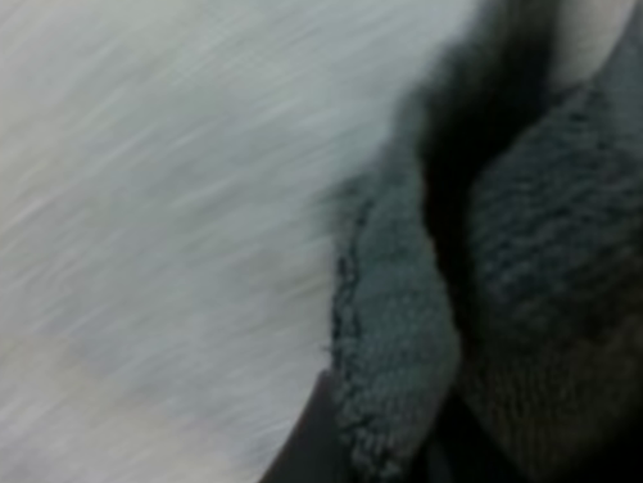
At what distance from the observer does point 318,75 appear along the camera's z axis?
222mm

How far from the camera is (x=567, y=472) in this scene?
197 millimetres

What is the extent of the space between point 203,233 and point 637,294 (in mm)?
122

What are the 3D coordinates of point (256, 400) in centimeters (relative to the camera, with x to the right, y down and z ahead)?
(-1.9, 4.7, 23.3)

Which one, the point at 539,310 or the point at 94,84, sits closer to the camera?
the point at 539,310

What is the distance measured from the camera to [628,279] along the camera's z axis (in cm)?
18.0

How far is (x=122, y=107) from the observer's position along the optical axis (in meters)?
0.241

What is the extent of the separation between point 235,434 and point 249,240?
0.058 meters

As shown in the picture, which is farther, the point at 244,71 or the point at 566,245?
the point at 244,71

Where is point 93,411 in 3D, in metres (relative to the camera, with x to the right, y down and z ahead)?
(-0.072, 0.054, 0.249)

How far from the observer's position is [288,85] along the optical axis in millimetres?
225

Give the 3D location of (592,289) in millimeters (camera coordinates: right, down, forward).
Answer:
(63, 11, 181)

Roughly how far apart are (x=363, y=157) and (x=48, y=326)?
4.56 inches

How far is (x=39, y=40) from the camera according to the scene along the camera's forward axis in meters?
0.249

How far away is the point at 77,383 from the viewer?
25.0 centimetres

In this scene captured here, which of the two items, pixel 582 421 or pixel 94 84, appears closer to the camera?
pixel 582 421

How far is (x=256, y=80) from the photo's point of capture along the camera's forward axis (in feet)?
0.747

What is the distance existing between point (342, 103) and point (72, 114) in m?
0.087

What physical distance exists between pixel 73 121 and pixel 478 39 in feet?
0.412

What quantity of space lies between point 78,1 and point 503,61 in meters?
0.130

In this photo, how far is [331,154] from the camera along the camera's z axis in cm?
22.2
